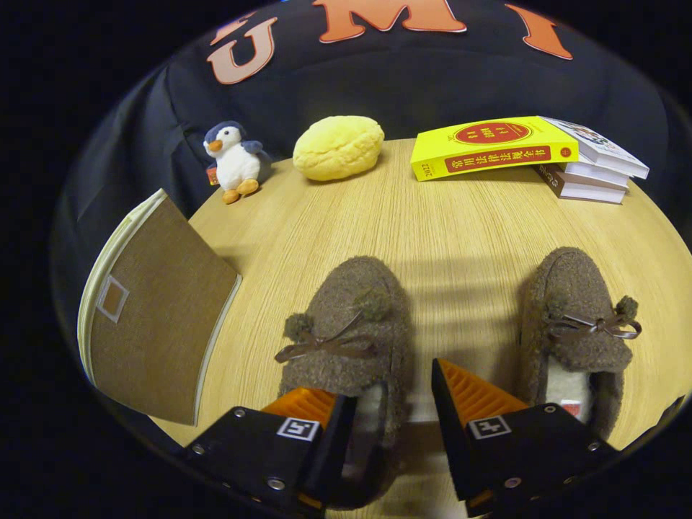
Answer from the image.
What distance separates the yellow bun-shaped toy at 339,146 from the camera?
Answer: Estimated at 0.347 meters.
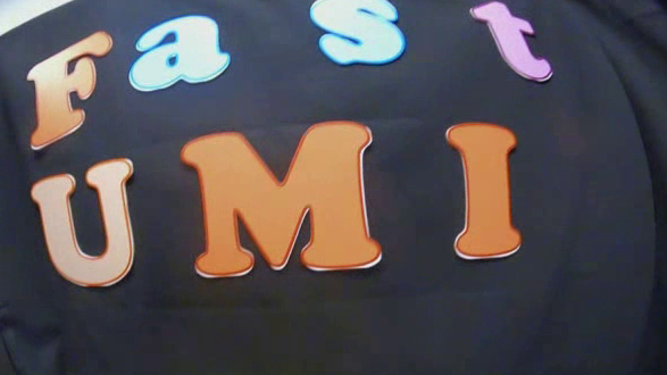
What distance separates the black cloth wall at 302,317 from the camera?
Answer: Estimated at 0.690 meters.
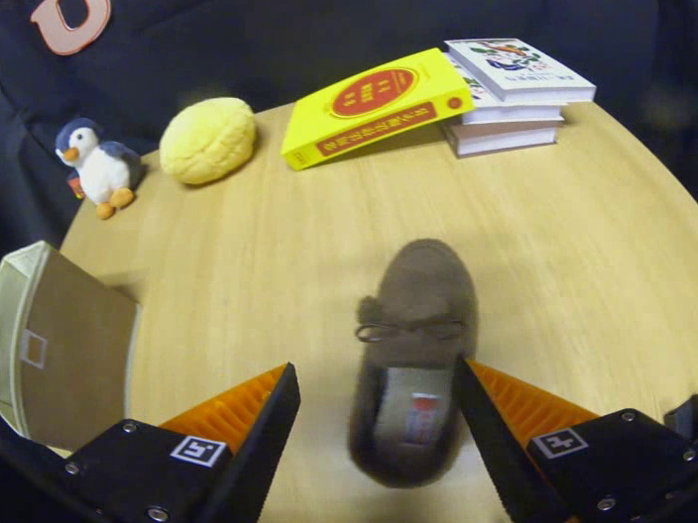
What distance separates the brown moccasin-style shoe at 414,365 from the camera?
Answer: Estimated at 0.195 meters.
